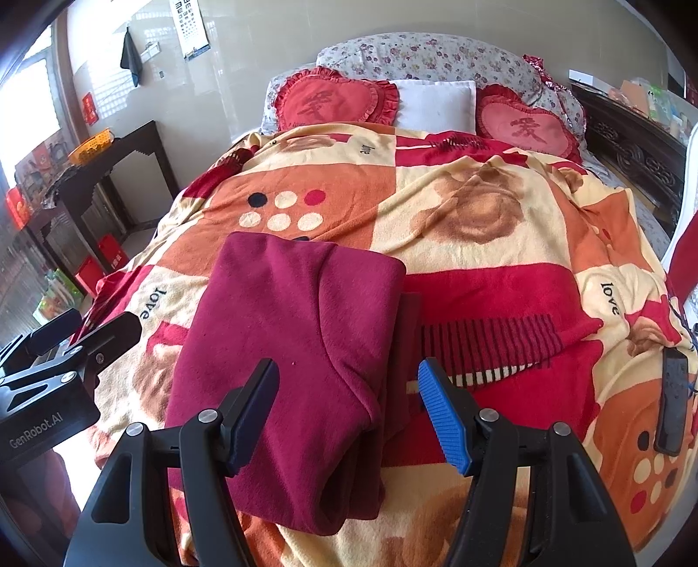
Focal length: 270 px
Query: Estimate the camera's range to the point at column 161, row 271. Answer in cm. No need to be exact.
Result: About 34 cm
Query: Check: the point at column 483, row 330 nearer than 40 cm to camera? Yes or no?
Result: Yes
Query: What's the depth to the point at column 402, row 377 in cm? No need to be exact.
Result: About 19 cm
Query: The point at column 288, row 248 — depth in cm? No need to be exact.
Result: About 26 cm
